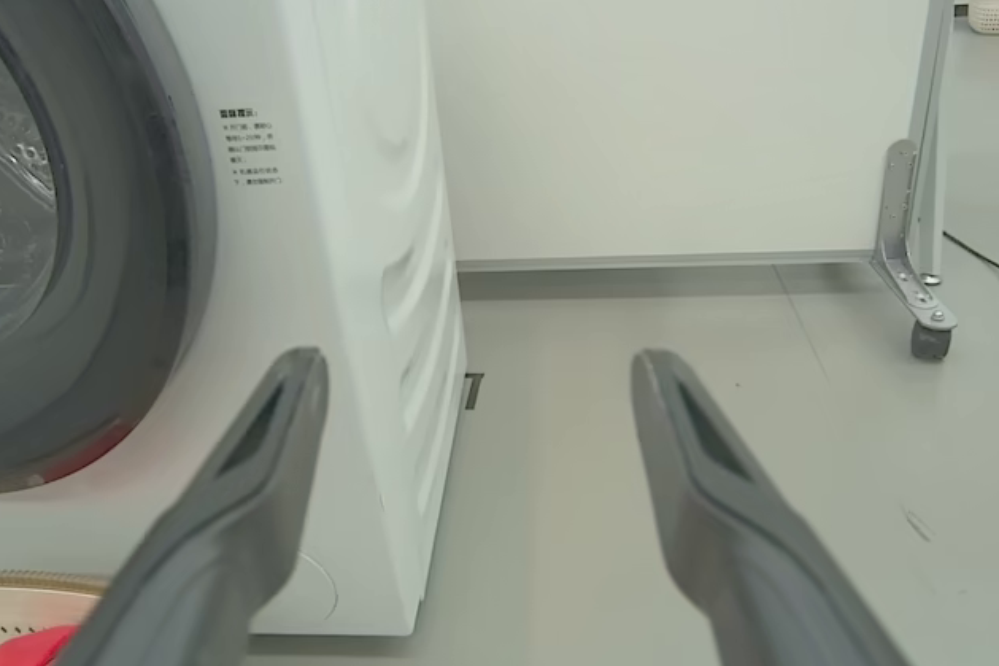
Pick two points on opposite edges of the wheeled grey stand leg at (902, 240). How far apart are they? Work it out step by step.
Actual size ≈ 23.9 cm
Endpoints: (886, 162), (927, 359)
Apparent size = √((927 - 886)² + (359 - 162)²) = 201 px
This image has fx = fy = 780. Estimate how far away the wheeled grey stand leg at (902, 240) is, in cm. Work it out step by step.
Depth = focal length · actual size / apparent size = 780 · 23.9 / 201 = 92.7 cm
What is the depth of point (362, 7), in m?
0.524
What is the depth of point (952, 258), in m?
1.111
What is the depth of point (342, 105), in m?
0.472
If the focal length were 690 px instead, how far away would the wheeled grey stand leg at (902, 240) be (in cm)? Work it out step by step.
Depth = focal length · actual size / apparent size = 690 · 23.9 / 201 = 82.0 cm
